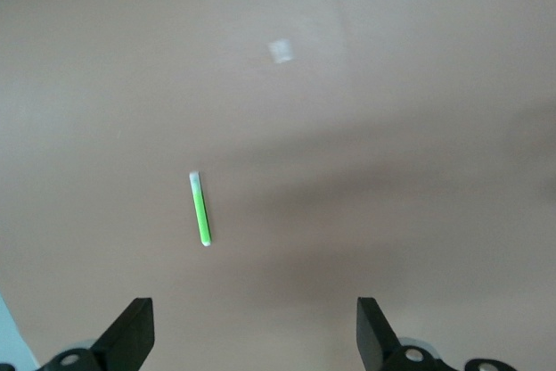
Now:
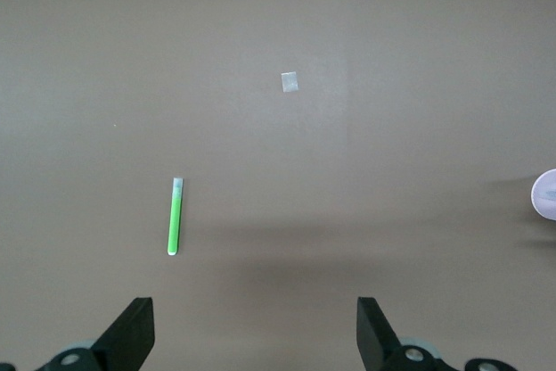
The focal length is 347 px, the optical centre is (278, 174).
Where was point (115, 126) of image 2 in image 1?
[120, 135]
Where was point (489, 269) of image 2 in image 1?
[527, 202]
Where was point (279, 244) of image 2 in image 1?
[306, 217]
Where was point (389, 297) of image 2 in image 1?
[425, 246]
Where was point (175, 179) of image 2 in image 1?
[191, 174]
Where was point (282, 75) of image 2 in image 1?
[273, 45]
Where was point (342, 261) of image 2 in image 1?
[372, 221]
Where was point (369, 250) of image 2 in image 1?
[397, 205]
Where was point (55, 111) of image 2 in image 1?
[60, 132]
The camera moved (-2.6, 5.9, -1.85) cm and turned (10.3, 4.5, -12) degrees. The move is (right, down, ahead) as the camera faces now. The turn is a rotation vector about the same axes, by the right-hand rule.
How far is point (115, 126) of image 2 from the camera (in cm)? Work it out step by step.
Match in image 1: (120, 135)
Lens distortion: small
With the camera's turn undone = (120, 135) rotated by (-10.3, -4.5, 12) degrees = (94, 161)
Shift in y = 161 - 126 = 35 px
Pixels from centre = 161 - 174 = -13 px
Depth = (focal length * move down - pixels from centre * move ahead) / shift = (347 * 5.9 - (-13) * (-1.85)) / 35 = (2047.3 - 24.05) / 35 = 2023.25 / 35 = 57.8 cm
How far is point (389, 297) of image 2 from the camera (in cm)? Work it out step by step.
Match in image 1: (425, 246)
Lens distortion: small
With the camera's turn undone = (425, 246) rotated by (-10.3, -4.5, 12) degrees = (377, 339)
Shift in y = 339 - 297 = 42 px
Pixels from centre = 339 - 174 = 165 px
Depth = (focal length * move down - pixels from centre * move ahead) / shift = (347 * 5.9 - 165 * (-1.85)) / 42 = (2047.3 - (-305.25)) / 42 = 2352.55 / 42 = 56.0 cm
